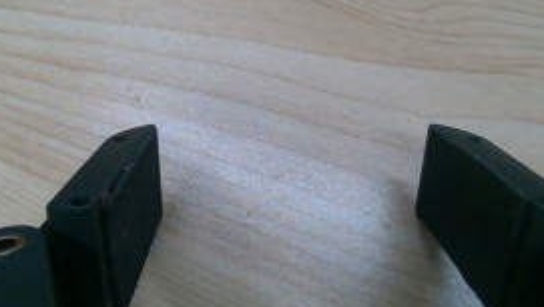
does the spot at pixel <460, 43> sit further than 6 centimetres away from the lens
Yep.
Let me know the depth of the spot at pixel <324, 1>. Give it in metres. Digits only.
0.138
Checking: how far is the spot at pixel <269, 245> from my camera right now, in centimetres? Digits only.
10.2
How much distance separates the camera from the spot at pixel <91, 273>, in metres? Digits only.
0.063
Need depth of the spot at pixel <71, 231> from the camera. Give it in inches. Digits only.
2.4
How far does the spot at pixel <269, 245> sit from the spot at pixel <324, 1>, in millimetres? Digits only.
80
